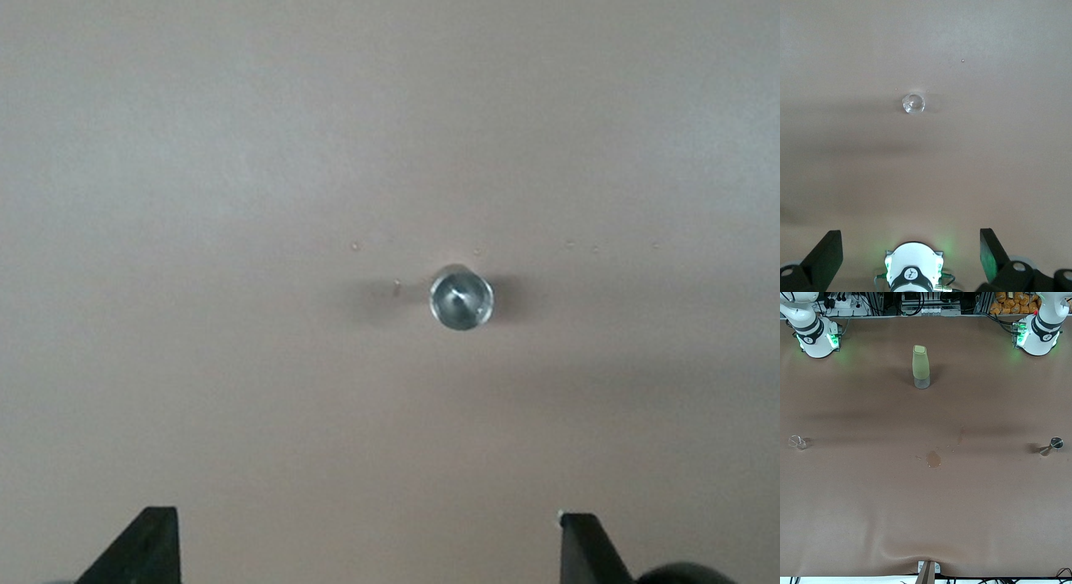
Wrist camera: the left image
| required gripper move to reach the metal jigger located at (458, 299) (centimeters; positive means left and up and forward) | (-4.6, 3.1, 35.0) |
